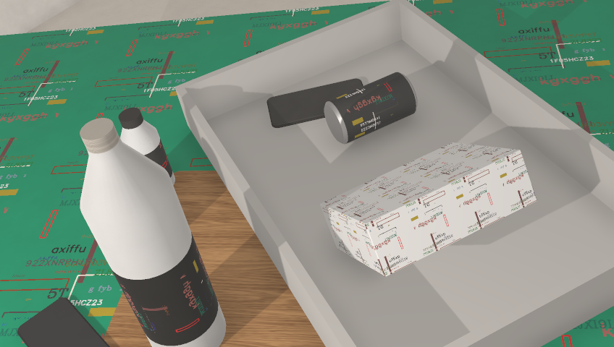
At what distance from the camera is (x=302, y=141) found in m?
1.055

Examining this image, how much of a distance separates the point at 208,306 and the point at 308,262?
0.516 feet

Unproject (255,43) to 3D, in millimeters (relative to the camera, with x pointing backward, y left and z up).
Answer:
(-1279, 92, 233)

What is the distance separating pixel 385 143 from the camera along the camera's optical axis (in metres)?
1.024

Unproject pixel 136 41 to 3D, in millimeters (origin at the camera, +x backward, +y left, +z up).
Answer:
(-1346, 320, 248)

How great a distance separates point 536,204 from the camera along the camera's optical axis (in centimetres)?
89.6

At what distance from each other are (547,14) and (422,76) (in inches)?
10.29

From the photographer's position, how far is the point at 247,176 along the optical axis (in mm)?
1016

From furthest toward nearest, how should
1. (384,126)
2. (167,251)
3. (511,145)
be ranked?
(384,126) > (511,145) > (167,251)

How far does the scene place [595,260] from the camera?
0.821 metres

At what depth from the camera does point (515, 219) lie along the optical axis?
884 mm

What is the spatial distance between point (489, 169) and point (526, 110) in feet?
0.721

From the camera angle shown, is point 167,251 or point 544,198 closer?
point 167,251

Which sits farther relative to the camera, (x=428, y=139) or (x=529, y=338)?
(x=428, y=139)

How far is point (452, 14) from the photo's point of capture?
1.251 m

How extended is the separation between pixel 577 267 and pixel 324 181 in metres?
0.344

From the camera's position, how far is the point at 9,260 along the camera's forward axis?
38.17 inches

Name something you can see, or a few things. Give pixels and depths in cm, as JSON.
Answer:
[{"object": "can", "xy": [371, 107], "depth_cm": 100.1}, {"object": "bottle", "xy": [148, 242], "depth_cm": 67.0}]
